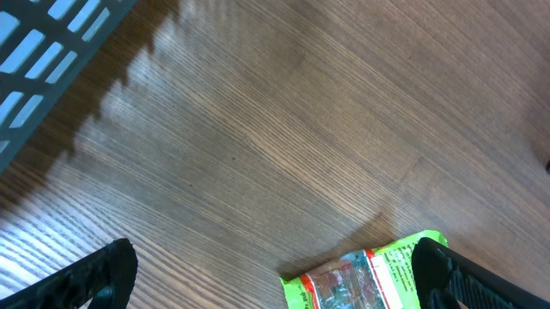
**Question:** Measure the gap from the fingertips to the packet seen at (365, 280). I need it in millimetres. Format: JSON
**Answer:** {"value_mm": 213}

